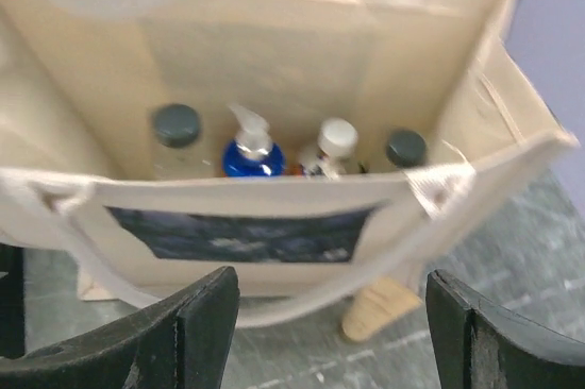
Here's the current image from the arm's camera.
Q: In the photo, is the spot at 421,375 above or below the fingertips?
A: Below
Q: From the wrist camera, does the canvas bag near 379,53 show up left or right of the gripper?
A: Right
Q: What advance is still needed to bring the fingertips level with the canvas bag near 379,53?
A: 23.2cm
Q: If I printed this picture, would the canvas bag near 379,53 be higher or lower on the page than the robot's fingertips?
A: Higher
